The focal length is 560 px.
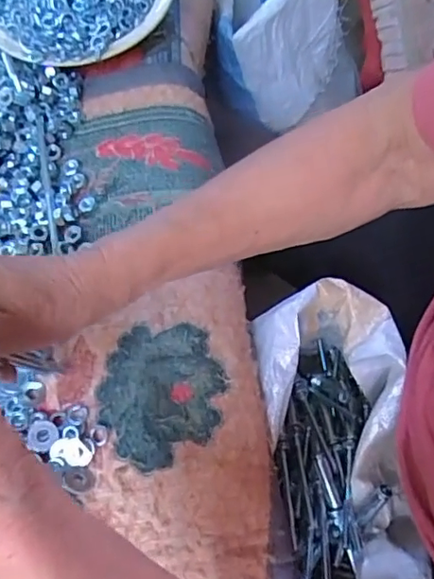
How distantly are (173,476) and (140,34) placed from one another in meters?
0.36

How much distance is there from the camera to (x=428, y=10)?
2.521 feet

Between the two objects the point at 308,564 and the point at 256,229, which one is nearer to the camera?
the point at 256,229

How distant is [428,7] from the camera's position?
0.77 m

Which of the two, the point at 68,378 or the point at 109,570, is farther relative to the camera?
the point at 68,378

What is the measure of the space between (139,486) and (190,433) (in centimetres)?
4.5

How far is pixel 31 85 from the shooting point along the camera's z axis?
484 mm

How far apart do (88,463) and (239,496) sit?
100 millimetres

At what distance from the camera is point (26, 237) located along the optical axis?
1.460ft

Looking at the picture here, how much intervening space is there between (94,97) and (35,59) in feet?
0.18

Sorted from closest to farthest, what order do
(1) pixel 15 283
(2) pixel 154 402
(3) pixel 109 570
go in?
(3) pixel 109 570, (1) pixel 15 283, (2) pixel 154 402

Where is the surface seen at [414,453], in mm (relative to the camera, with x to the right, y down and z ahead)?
(147, 121, 412)

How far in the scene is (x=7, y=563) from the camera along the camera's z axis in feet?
0.72

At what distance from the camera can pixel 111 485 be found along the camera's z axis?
1.210 feet

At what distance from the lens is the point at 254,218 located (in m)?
0.36

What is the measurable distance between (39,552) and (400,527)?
348 millimetres

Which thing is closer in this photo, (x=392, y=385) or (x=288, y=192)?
(x=288, y=192)

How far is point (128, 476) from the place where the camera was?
1.199ft

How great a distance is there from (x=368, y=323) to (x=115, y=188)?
23.3 centimetres

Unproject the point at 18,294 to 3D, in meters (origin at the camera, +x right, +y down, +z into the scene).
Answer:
(-0.106, 0.003, 0.310)

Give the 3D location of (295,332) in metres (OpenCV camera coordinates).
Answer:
(0.061, 0.033, 0.434)

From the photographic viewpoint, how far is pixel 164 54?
0.51m

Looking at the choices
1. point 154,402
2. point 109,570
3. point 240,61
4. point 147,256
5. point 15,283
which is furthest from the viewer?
point 240,61
